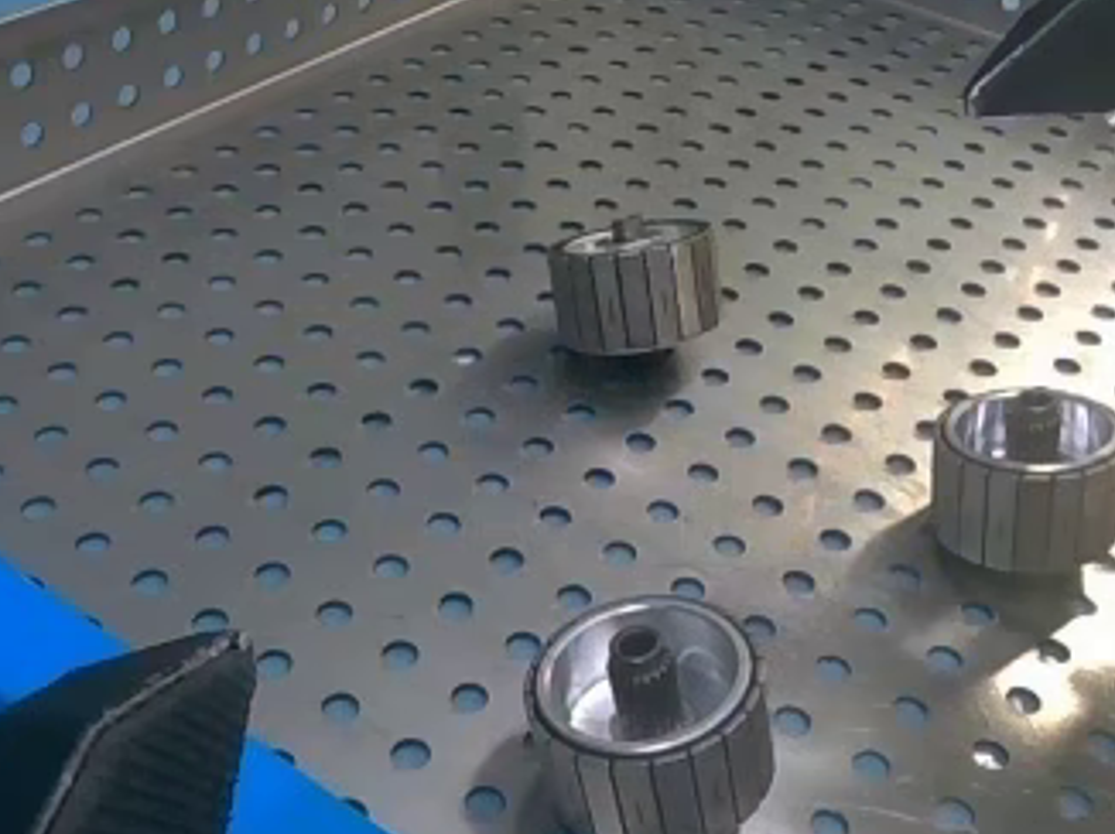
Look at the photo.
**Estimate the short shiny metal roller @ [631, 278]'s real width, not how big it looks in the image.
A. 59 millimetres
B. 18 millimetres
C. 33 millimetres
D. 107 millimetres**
C.

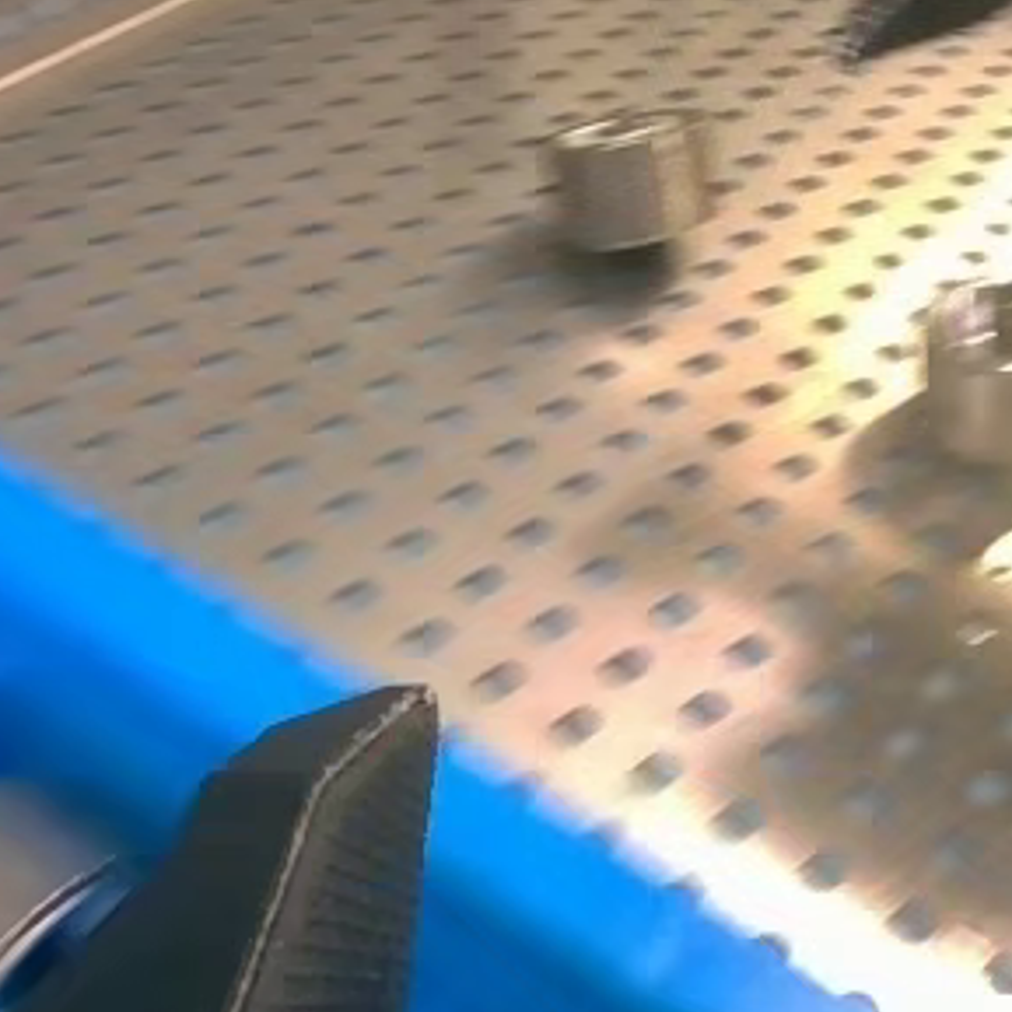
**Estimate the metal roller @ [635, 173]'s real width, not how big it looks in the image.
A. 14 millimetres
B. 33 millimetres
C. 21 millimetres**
B.

